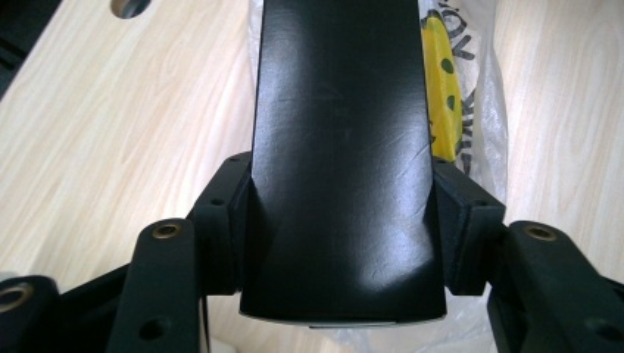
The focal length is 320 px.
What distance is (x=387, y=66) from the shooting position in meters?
0.11

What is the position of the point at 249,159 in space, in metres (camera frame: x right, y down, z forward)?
(-0.020, -0.005, 0.103)

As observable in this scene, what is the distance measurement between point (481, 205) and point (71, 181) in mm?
344

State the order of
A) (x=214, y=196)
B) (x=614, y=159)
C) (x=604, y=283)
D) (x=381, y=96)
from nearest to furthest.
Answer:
(x=604, y=283)
(x=214, y=196)
(x=381, y=96)
(x=614, y=159)

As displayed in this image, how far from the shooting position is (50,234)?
28.5 centimetres

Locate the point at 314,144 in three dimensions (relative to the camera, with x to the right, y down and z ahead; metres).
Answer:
(0.001, -0.010, 0.099)

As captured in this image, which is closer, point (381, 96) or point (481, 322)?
point (381, 96)

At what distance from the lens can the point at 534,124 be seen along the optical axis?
258 millimetres

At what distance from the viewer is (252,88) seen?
300 mm

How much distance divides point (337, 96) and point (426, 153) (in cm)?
3.3

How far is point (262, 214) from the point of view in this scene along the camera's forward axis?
0.307ft

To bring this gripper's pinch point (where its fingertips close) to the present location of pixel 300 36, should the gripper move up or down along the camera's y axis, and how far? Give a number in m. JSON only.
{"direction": "up", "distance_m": 0.057}

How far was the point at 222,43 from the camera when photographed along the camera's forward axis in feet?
1.05

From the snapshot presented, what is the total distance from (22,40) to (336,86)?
156.7 centimetres

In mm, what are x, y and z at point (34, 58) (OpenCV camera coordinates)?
(-298, -127, 341)

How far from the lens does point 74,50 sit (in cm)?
33.8

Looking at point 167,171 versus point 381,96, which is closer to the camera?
point 381,96

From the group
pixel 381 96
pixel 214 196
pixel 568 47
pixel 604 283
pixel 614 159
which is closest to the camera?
pixel 604 283

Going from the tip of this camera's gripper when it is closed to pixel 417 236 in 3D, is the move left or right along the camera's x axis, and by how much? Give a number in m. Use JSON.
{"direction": "right", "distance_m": 0.019}

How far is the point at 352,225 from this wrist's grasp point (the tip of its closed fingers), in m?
0.02

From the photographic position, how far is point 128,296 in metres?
0.06

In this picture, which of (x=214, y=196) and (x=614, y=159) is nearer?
(x=214, y=196)

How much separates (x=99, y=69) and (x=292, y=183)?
0.33m

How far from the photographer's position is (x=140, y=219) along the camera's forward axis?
27.8cm

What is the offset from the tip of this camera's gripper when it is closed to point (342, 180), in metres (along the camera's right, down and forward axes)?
(-0.001, -0.005, -0.017)

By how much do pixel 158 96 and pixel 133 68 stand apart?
0.05m

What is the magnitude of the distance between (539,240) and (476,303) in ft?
0.63
